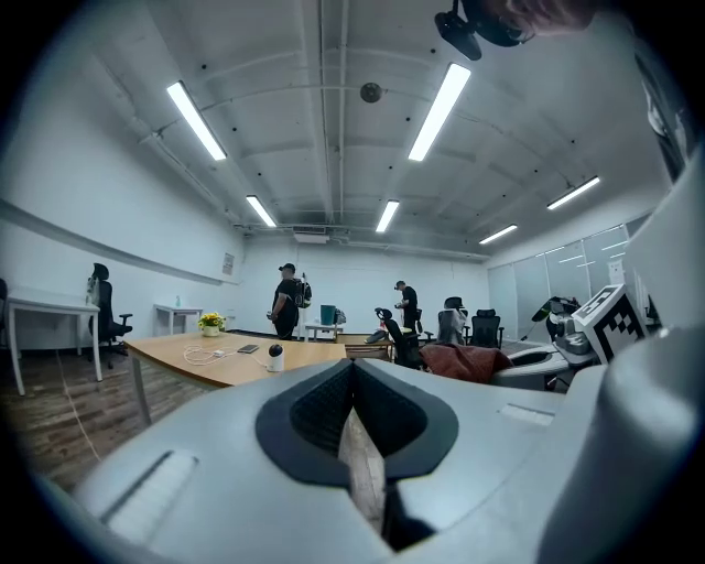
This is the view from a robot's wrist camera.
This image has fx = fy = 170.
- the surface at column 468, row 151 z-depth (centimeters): 220.4
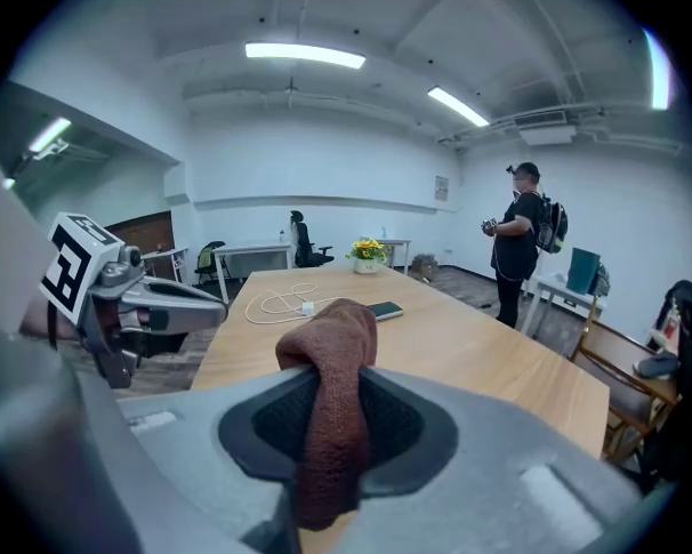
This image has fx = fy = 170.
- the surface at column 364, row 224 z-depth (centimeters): 318.0
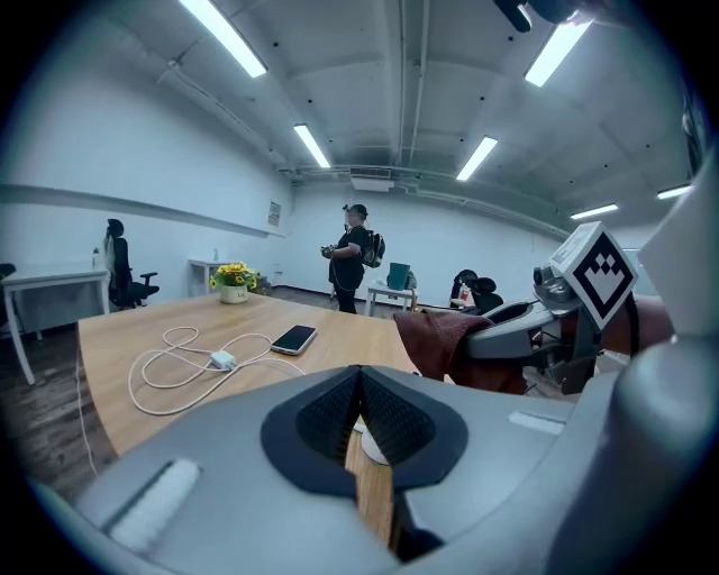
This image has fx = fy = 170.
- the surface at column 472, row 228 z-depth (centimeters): 362.9
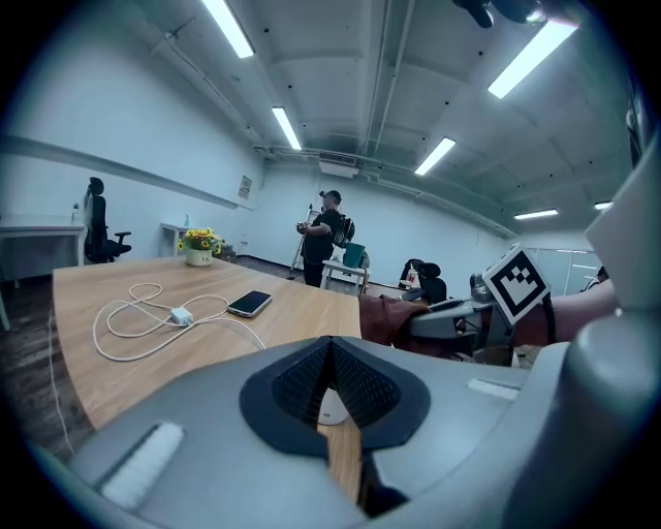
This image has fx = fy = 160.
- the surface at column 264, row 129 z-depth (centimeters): 286.7
